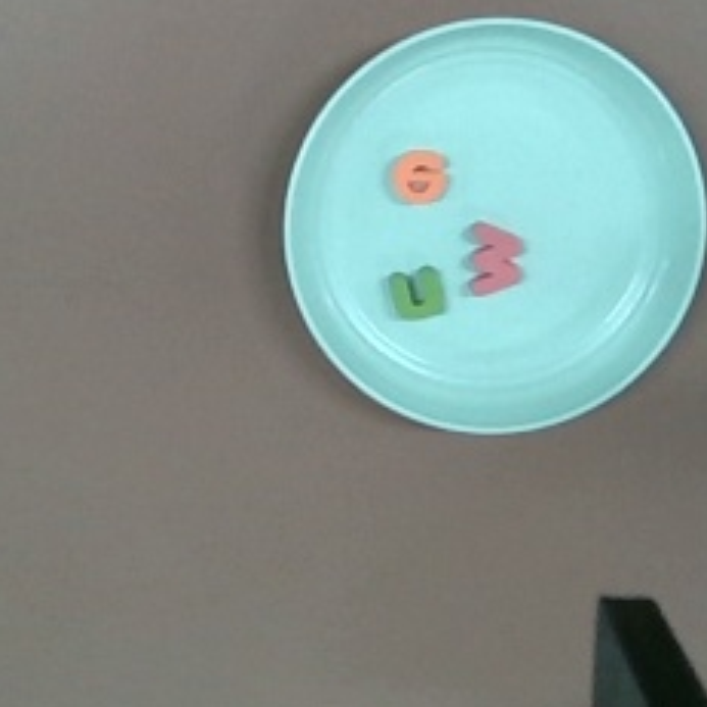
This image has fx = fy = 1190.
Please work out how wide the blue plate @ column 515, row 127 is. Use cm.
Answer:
Best guess: 19.8 centimeters.
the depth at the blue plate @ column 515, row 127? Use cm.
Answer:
About 56.8 centimeters from the camera.
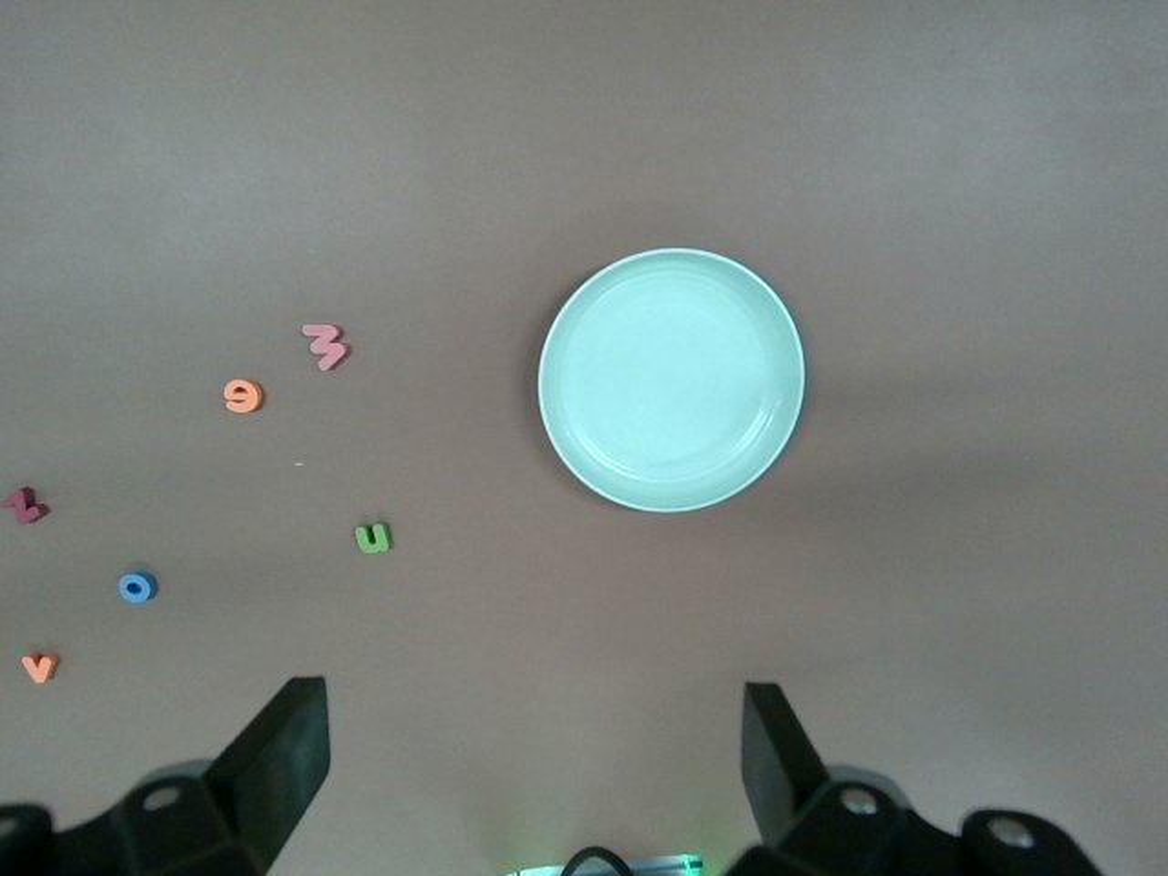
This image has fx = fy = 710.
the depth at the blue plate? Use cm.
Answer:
About 54.1 centimeters from the camera.
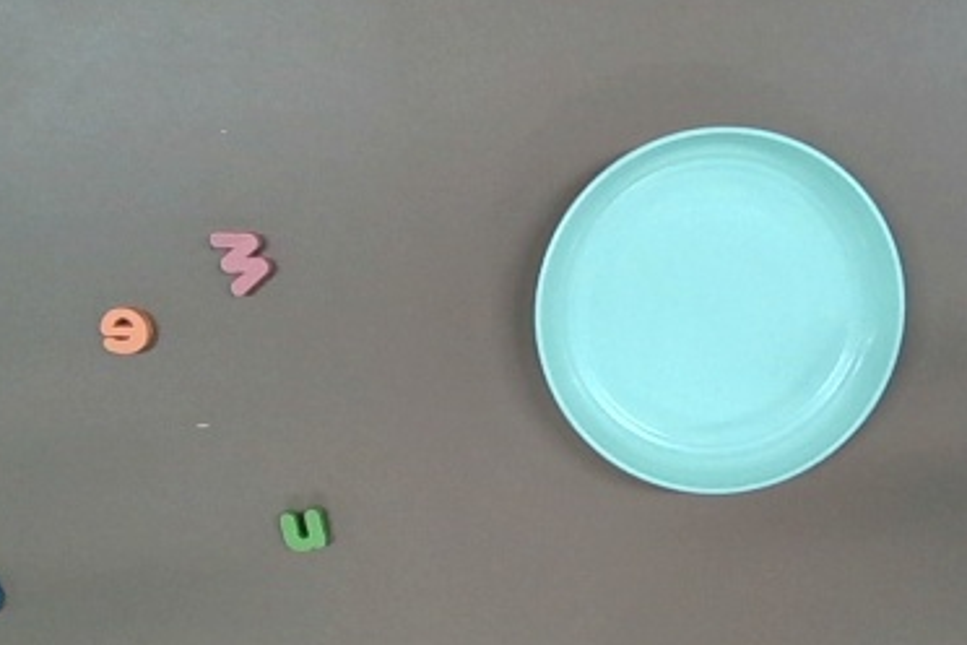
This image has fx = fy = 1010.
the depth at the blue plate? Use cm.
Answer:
About 55.5 centimeters from the camera.
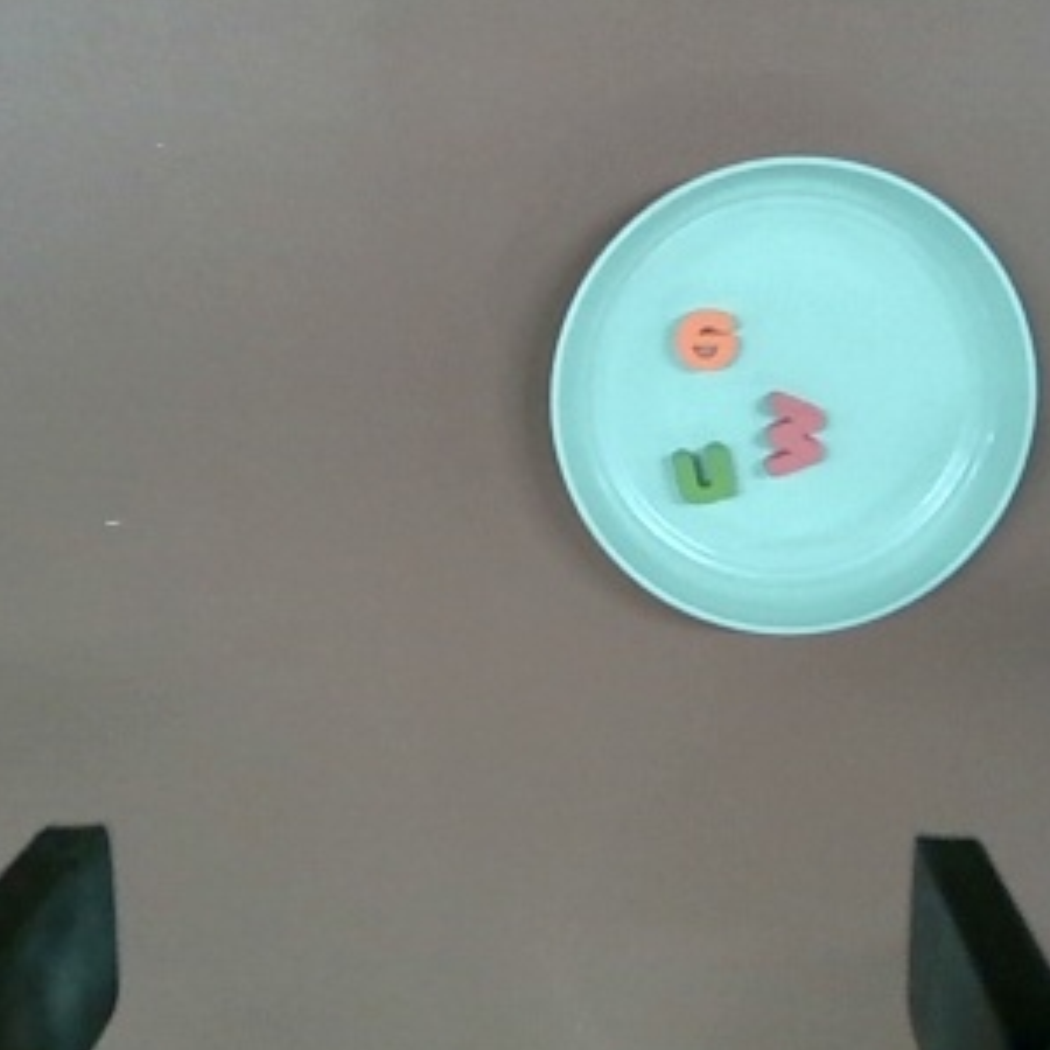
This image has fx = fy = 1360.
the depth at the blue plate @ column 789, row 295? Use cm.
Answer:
About 56.6 centimeters from the camera.
